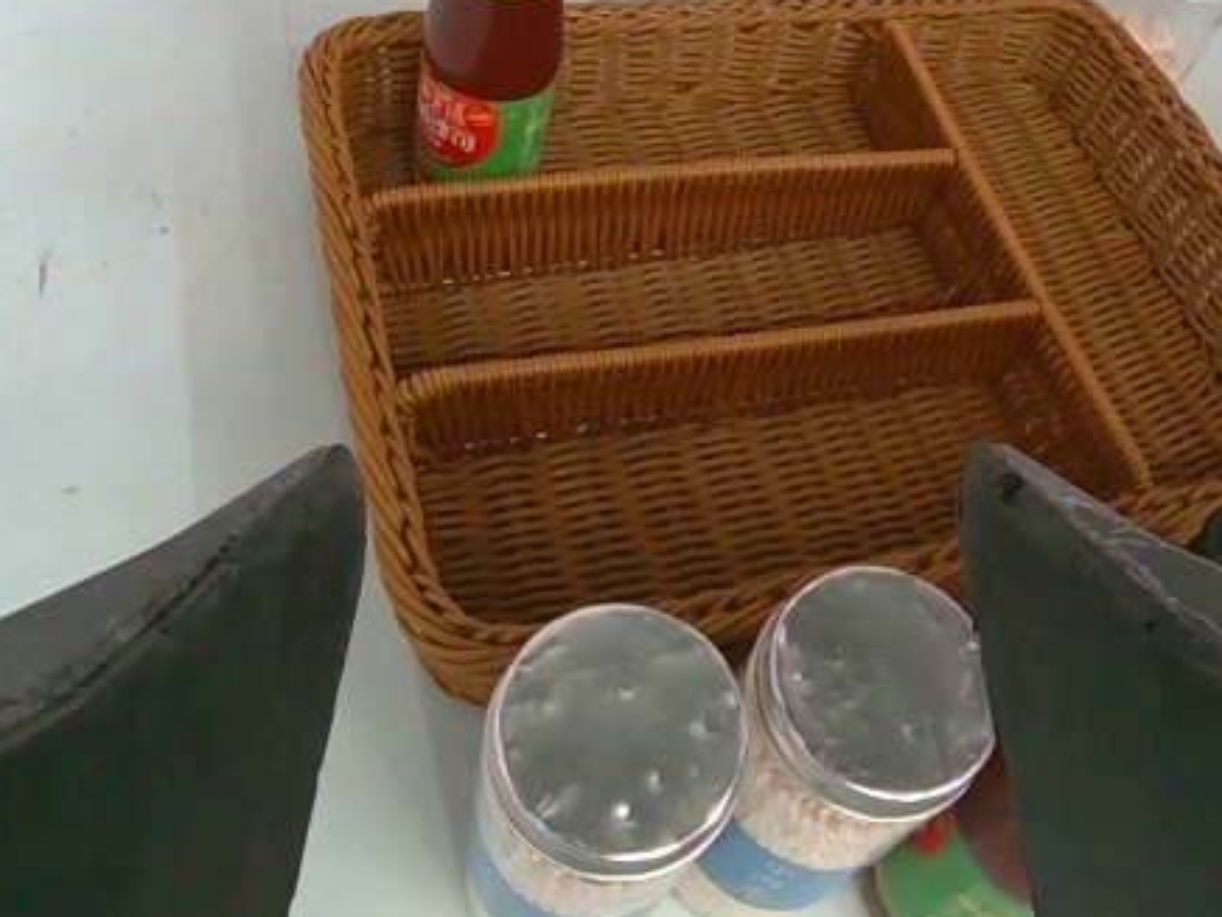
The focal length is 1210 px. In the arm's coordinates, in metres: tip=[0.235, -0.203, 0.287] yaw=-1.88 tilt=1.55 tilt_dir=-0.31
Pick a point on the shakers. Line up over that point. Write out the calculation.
Shakers: pixel (612, 772)
Where the gripper would land: (546, 798)
Gap right in the picture ~ 0.014 m
Gap up in the picture ~ 0.006 m
Picture right, in the arm's axes = (cos(yaw), sin(yaw)) = (cos(-1.88), sin(-1.88)) = (-0.304, -0.953)
Picture up, in the arm's axes = (-sin(yaw), cos(yaw)) = (0.953, -0.304)
Move = gap right * picture right + gap up * picture up = 0.014 * (-0.304, -0.953) + 0.006 * (0.953, -0.304) = (0.001, -0.015) m
Target = tip + move = (0.235, -0.203) + (0.001, -0.015) = (0.236, -0.218) m
Distance to move = sqrt(0.001**2 + (-0.015)**2) = 0.015 m
Lined up already (within 0.02 m)? 0.015 < 0.02, so yes
